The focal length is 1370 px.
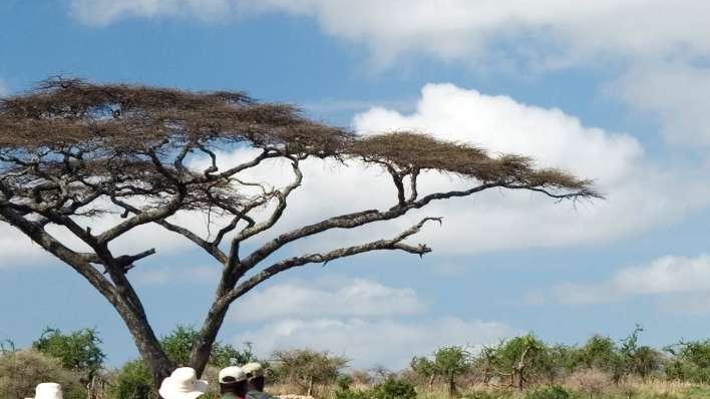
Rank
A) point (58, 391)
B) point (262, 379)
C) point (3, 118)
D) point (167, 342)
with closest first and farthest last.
point (58, 391)
point (262, 379)
point (3, 118)
point (167, 342)

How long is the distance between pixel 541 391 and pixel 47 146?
11.7 m

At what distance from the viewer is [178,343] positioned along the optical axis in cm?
3886

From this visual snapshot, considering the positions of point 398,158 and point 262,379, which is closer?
point 262,379

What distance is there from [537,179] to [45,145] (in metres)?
9.58

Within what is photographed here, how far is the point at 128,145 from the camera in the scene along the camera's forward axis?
23.8 metres

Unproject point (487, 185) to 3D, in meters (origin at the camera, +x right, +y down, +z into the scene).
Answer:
(2.58, -0.26, 26.82)

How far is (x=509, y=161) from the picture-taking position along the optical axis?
26161 mm

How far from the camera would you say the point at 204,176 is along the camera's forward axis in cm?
2547

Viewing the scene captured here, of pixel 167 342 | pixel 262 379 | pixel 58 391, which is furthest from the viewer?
pixel 167 342

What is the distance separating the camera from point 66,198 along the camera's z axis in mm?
25239

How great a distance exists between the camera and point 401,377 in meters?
42.9

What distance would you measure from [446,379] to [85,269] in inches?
721

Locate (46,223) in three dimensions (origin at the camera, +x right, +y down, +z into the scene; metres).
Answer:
(-5.87, 0.45, 25.94)

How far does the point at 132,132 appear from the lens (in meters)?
23.7

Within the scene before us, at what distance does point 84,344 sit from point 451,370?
462 inches

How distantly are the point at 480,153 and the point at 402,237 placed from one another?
2225mm

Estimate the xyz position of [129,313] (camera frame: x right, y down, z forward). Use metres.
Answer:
(-4.21, 2.13, 25.45)

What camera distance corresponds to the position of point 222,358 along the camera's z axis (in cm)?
3956

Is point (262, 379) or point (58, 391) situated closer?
point (58, 391)

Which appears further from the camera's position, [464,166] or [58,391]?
[464,166]

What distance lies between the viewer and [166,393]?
8.39 m

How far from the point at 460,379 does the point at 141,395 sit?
1521cm
